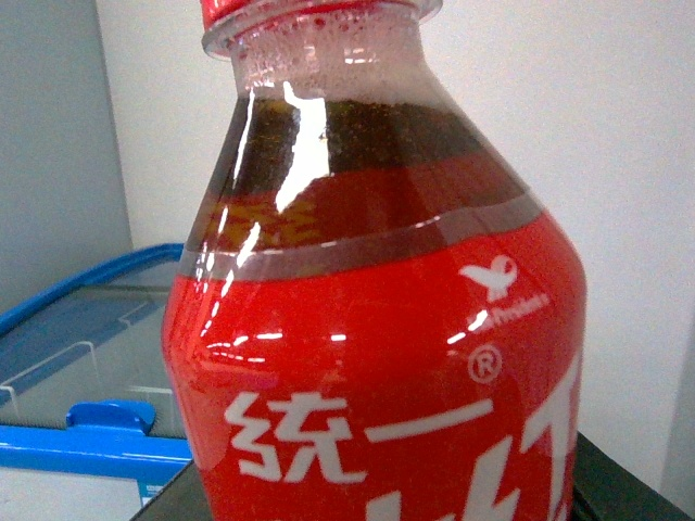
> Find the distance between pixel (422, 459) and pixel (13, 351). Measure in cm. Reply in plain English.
distance from pixel (422, 459) to pixel (13, 351) is roughly 68.3 centimeters
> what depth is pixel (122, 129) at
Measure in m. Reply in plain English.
Along the camera's viewing axis, pixel (122, 129) is 0.863 meters out.
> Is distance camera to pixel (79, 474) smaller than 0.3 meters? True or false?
False.
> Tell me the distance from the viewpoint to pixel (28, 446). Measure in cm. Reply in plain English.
The depth of pixel (28, 446) is 40.6 centimeters.
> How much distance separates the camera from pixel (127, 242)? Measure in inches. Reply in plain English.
Seen from the camera, pixel (127, 242) lies at a depth of 36.8 inches.
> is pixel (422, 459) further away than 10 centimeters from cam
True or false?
False.
